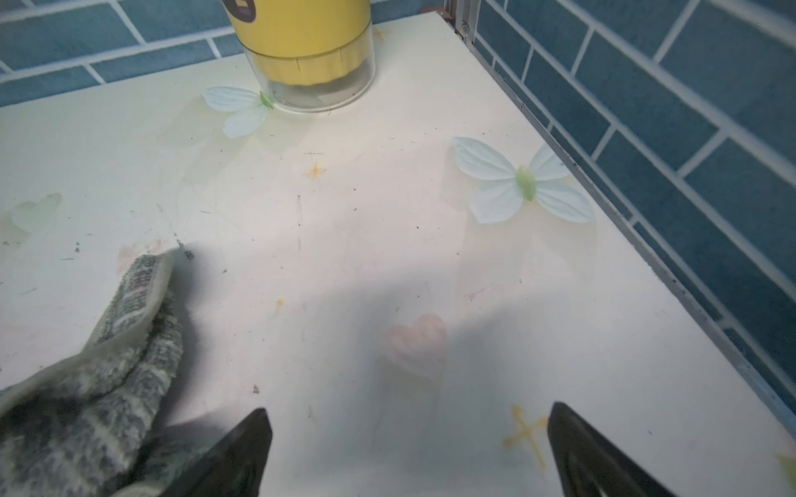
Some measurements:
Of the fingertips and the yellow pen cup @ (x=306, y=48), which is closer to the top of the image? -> The yellow pen cup @ (x=306, y=48) is closer to the top edge than the fingertips.
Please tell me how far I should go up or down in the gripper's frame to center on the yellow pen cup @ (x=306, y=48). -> That's 0.122 metres up, gripper frame.
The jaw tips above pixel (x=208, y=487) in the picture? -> Yes.
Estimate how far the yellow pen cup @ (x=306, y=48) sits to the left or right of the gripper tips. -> Around 0.068 metres to the left.
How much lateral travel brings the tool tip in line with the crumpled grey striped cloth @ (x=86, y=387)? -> Should be 0.137 metres to the left.
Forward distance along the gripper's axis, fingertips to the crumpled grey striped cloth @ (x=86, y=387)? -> 0.021 metres or so.
